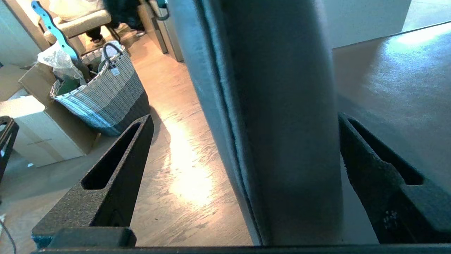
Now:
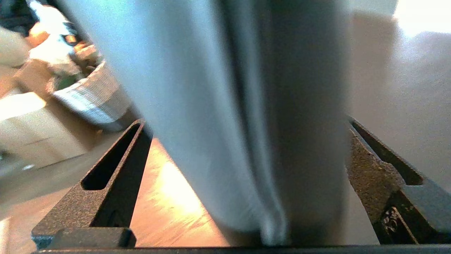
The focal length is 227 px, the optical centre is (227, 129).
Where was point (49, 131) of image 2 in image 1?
[49, 133]
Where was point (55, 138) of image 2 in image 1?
[55, 140]
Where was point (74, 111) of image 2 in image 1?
[74, 115]
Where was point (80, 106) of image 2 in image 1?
[80, 110]
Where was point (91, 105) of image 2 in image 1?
[90, 110]
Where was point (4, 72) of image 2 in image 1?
[14, 73]
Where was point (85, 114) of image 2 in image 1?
[85, 118]
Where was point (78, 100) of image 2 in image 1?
[78, 105]
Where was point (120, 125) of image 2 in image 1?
[117, 130]
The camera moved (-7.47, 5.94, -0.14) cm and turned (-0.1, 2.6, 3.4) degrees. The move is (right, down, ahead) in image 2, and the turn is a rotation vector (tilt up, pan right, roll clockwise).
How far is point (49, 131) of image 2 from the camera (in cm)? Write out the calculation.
In image 1: (49, 133)
Lens distortion: small
Corrected for the turn = (49, 133) rotated by (0.1, -2.6, -3.4) degrees = (32, 144)
Shift in x = 32 − 49 = -17 px
Pixels from centre = 32 − 227 = -195 px
Depth = (focal length × move right − pixels from centre × move ahead) ÷ shift = (227 × (-7.47) − (-195) × (-0.14)) ÷ (-17) = (-1695.69 − 27.3) ÷ (-17) = -1722.99 ÷ (-17) = 101.4 cm
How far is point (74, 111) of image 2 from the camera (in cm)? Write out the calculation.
In image 1: (74, 115)
Lens distortion: small
Corrected for the turn = (74, 115) rotated by (0.1, -2.6, -3.4) degrees = (58, 124)
Shift in x = 58 − 74 = -16 px
Pixels from centre = 58 − 227 = -169 px
Depth = (focal length × move right − pixels from centre × move ahead) ÷ shift = (227 × (-7.47) − (-169) × (-0.14)) ÷ (-16) = (-1695.69 − 23.66) ÷ (-16) = -1719.35 ÷ (-16) = 107.5 cm
